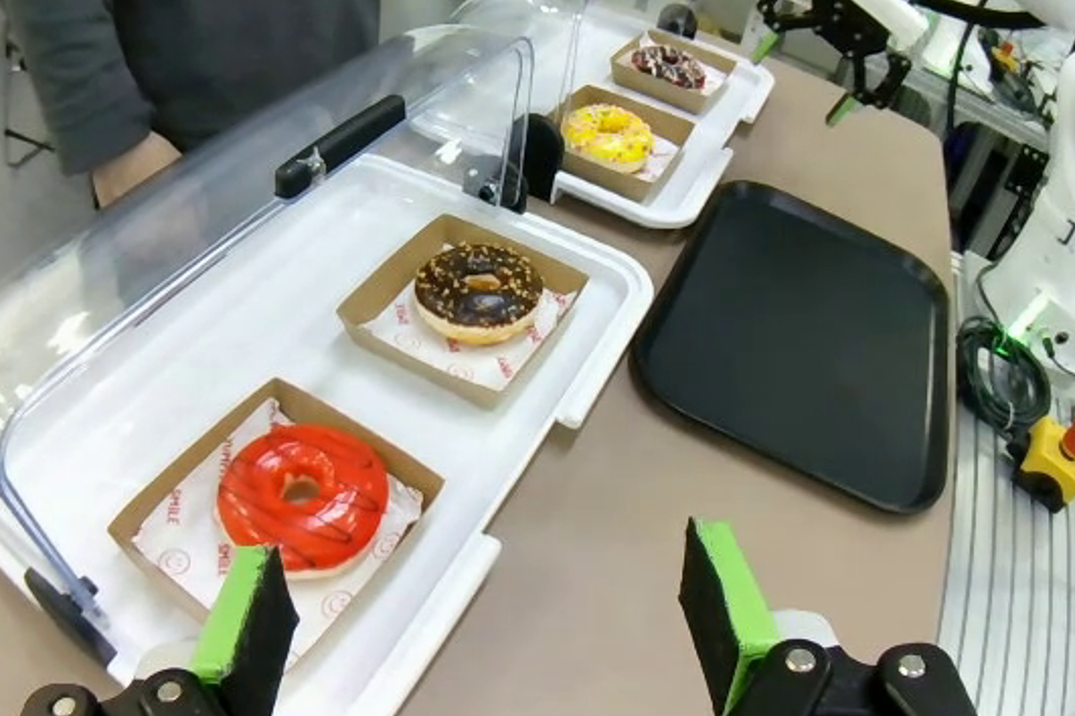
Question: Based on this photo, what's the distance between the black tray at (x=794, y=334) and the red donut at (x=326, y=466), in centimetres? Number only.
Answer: 40.1

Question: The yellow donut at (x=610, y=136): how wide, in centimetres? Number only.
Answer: 8.7

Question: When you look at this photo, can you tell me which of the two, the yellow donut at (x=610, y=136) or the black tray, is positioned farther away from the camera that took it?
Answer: yellow donut

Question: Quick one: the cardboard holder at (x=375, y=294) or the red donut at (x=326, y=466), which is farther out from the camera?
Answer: cardboard holder

